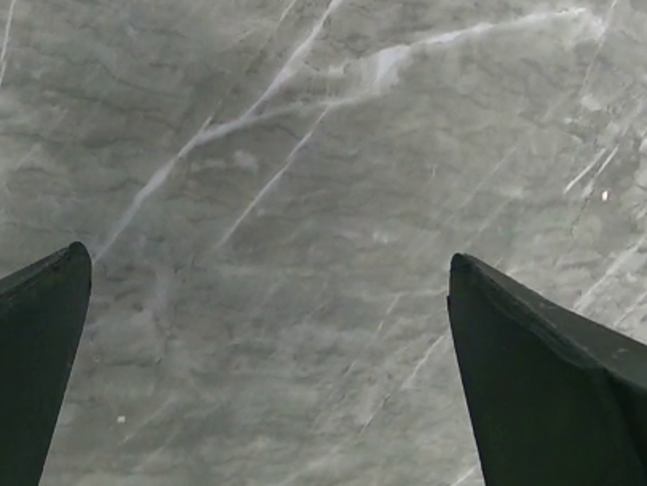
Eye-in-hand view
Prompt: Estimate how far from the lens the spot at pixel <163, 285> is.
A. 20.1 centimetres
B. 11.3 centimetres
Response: A

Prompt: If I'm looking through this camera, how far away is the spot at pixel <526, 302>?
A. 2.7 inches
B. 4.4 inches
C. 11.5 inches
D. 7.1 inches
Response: B

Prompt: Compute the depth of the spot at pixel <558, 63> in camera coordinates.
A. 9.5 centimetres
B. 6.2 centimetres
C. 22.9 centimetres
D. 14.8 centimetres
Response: C

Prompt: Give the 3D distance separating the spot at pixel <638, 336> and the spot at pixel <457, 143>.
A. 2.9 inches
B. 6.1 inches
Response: B

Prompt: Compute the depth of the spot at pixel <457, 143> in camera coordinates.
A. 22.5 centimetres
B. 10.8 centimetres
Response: A

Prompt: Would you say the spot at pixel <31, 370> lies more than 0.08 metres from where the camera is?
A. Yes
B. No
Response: A

